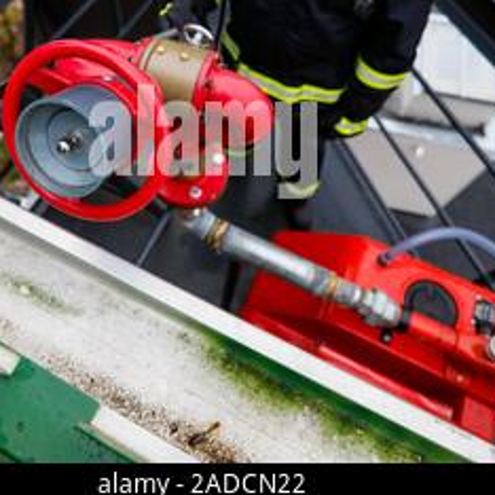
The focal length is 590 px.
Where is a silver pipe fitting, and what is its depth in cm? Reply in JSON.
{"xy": [290, 267], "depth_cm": 137.4}
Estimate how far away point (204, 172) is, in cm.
112.9
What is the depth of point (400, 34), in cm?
152.8
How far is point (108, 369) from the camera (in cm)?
100.6
